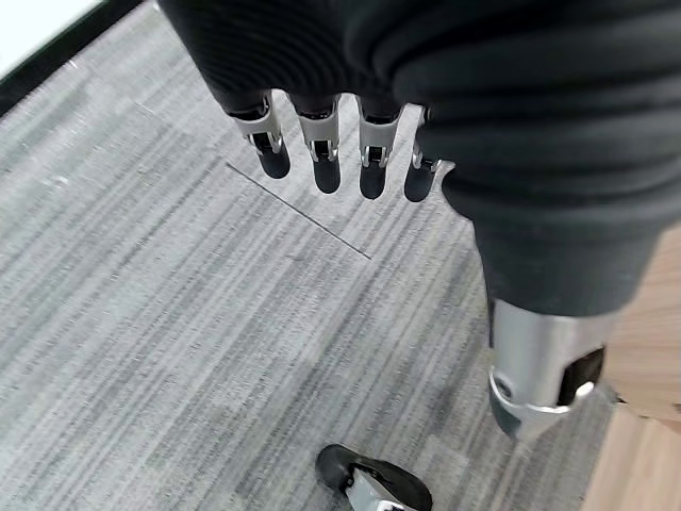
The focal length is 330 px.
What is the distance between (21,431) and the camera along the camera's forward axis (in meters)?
0.435

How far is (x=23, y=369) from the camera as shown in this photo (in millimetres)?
453

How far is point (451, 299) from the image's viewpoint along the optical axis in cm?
57.8

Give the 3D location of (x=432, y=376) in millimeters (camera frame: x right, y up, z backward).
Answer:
(138, -167, -542)

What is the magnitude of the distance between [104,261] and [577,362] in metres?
0.605

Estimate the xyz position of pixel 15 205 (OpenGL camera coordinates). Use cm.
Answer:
(-50.8, 10.4, -50.3)

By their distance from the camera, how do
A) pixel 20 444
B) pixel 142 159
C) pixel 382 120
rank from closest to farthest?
pixel 382 120 < pixel 20 444 < pixel 142 159

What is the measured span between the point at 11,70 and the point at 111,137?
18.2cm

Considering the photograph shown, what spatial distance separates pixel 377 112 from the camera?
128 millimetres

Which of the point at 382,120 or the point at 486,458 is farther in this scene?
the point at 486,458

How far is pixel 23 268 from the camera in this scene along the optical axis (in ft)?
1.588

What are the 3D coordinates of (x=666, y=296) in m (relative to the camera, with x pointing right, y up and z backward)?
(0.363, -0.026, -0.377)

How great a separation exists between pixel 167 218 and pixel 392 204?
378 mm

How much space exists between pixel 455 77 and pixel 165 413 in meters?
0.549

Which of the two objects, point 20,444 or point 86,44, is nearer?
point 20,444

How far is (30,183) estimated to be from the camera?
515 mm

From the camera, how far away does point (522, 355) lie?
0.065 m

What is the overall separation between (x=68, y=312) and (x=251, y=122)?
20.33 inches

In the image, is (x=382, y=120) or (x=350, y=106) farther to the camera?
(x=350, y=106)

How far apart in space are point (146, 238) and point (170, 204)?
0.219 feet

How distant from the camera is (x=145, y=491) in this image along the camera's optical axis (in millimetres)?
443

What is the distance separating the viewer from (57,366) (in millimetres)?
461

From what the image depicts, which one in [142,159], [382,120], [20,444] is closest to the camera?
[382,120]
